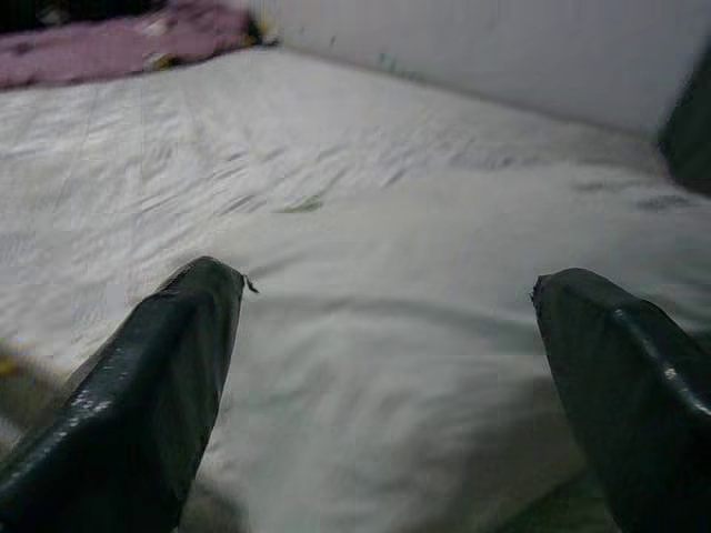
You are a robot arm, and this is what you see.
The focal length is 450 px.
Operator: What's the distance to the spot at column 56, row 235 from the camera position (millimetres)? Tell me briefly.
Robot: 552 mm or so.
Operator: What's the distance to the spot at column 616, row 207 from the camera position (millimetres)? Tell me briefly.
Robot: 415 mm or so.
Operator: What's the distance to the spot at column 191, row 310 from the camera position (millimetres)? Tell me briefly.
Robot: 71 mm or so.
Operator: What's the distance to the spot at column 367, row 475 from the camera position (millimetres)? Tell me briefly.
Robot: 221 mm or so.
Operator: What's the distance to the spot at column 361, row 478 from the camera position (millimetres)? Tell me briefly.
Robot: 221 mm or so.
Operator: What's the distance to the spot at column 42, row 117 from the camera position (millimetres)? Tell me briefly.
Robot: 853 mm or so.
